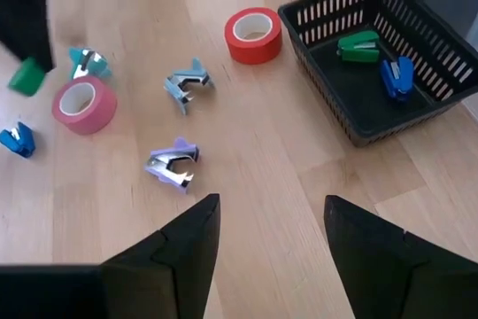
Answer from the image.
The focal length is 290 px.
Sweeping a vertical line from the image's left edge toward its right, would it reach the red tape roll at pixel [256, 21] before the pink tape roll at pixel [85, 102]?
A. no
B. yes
A
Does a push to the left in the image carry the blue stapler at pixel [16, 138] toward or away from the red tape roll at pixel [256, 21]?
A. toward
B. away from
B
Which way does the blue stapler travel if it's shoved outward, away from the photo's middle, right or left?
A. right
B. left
B
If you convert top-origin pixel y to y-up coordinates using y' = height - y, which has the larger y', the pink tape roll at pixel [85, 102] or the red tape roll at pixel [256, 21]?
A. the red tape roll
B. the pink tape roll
A
